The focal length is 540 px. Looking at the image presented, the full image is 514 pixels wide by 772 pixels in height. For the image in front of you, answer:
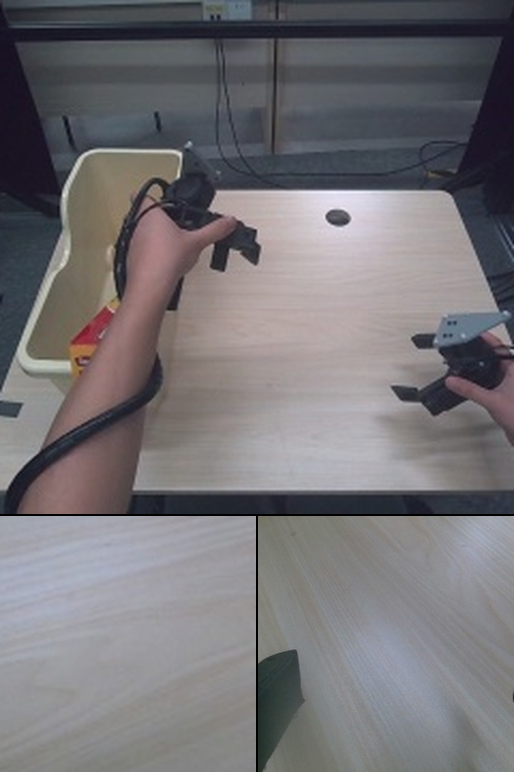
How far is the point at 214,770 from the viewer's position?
0.312 m

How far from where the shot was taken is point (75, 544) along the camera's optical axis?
30.3cm

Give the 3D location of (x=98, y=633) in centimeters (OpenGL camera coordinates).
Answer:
(-1.6, 0.5, -30.1)

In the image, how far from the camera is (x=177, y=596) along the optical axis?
1.041 ft

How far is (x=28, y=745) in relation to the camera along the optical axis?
28.3 cm

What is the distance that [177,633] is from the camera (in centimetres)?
31.5

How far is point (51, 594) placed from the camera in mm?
295

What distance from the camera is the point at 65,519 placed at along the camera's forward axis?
0.302m

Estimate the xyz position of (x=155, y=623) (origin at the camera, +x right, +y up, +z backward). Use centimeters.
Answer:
(1.6, 1.1, -31.1)

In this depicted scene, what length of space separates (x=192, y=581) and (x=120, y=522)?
2.16 inches

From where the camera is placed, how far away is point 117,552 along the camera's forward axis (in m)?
0.310

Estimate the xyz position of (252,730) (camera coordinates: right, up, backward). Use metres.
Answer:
(0.075, -0.052, -0.322)

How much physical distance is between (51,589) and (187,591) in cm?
8.1

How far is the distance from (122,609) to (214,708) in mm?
80

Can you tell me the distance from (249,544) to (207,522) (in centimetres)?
3.1

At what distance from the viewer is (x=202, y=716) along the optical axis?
0.313 m

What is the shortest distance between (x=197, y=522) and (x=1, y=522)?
0.116m

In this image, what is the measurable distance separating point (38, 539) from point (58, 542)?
0.011 m
